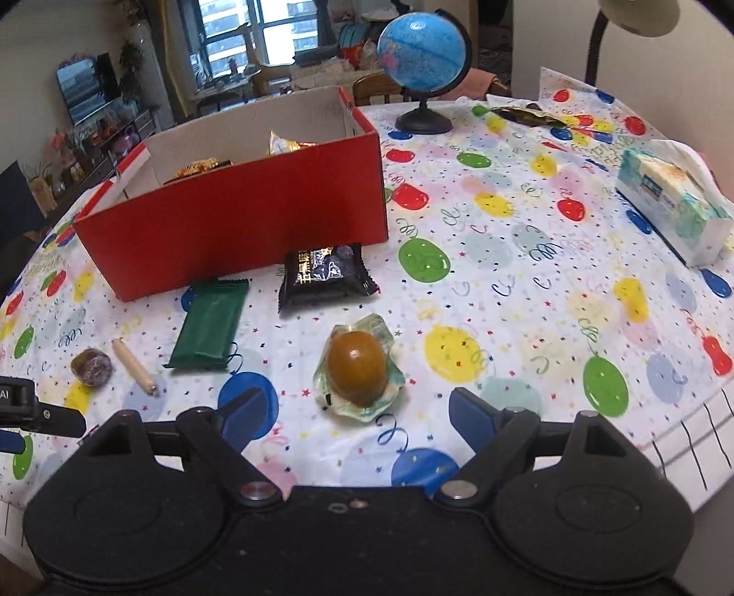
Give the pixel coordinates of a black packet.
(325, 272)
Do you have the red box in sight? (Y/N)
Y.
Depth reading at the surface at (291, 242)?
Its depth is about 27.9 cm.
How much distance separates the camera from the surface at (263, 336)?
About 24.5 cm.
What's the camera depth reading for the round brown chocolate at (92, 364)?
The depth is 21.2 cm.
